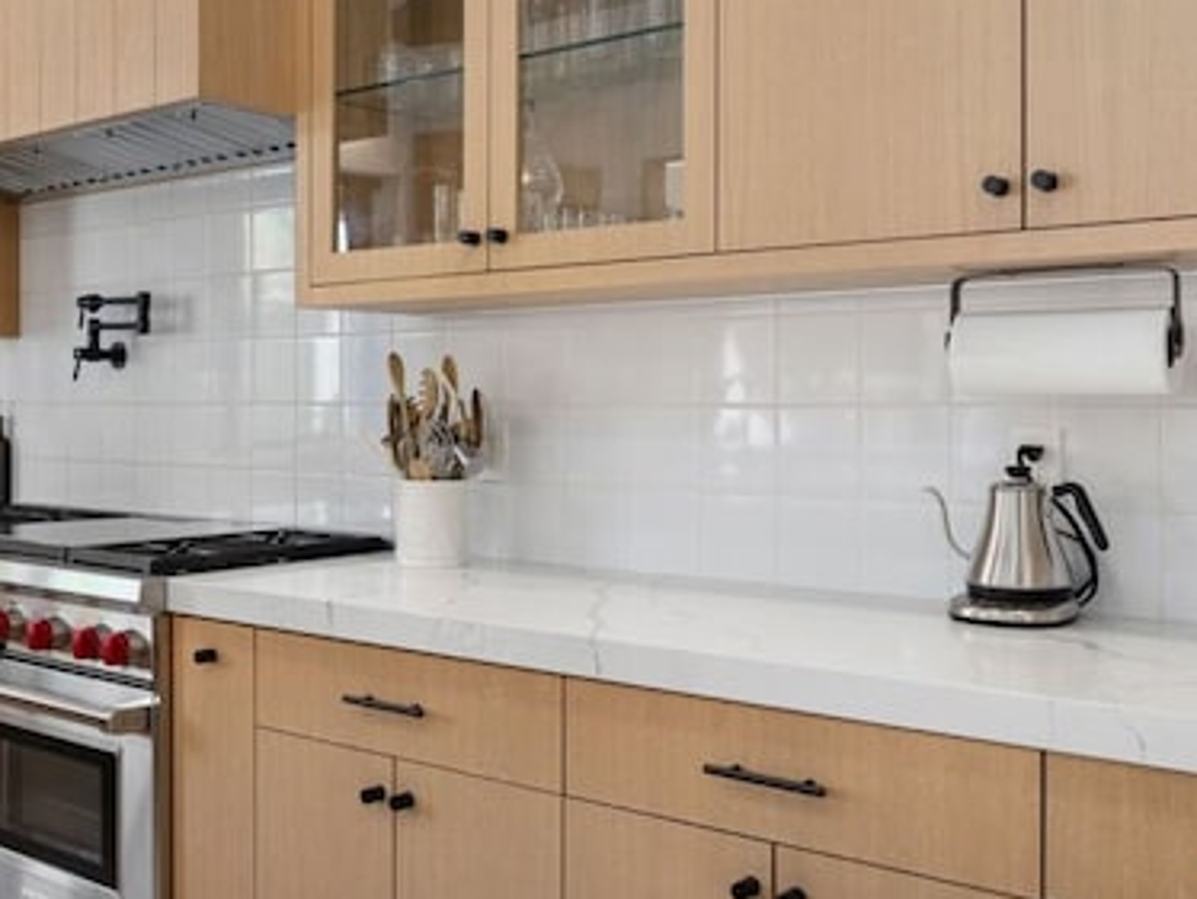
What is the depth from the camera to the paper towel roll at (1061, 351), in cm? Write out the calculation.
Edge pixels: (947, 357), (1173, 351)
Real size parallel to the image plane ≈ 28.3 cm
Apparent size = √((1173 − 947)² + (357 − 351)²) = 226 px
Focal length ≈ 1520 px
Depth = focal length × real size / apparent size = 1520 × 28.3 / 226 = 190.3 cm
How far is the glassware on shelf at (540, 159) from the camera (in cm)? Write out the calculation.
Edge pixels: (531, 103), (536, 232)
Real size parallel to the image plane ≈ 20.1 cm
Apparent size = √((536 − 531)² + (232 − 103)²) = 129 px
Depth = focal length × real size / apparent size = 1520 × 20.1 / 129 = 236.8 cm
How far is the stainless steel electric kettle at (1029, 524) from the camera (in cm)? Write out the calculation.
Edge pixels: (1024, 443), (1024, 628)
Real size parallel to the image plane ≈ 23.7 cm
Apparent size = 628 − 443 = 185 px
Depth = focal length × real size / apparent size = 1520 × 23.7 / 185 = 194.7 cm
